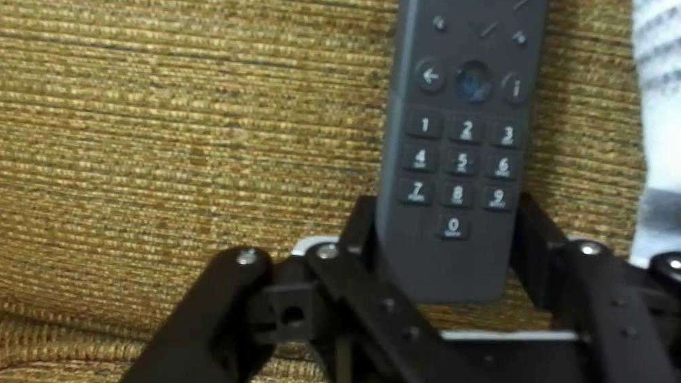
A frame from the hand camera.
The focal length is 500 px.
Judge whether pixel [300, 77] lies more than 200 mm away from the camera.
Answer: no
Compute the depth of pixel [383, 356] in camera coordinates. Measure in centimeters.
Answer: 8.7 cm
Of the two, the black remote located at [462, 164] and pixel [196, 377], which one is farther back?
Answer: the black remote located at [462, 164]
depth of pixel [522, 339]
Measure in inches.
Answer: 3.8 in
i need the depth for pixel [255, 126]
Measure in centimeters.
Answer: 16.5 cm
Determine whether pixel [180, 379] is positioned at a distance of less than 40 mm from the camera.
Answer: no
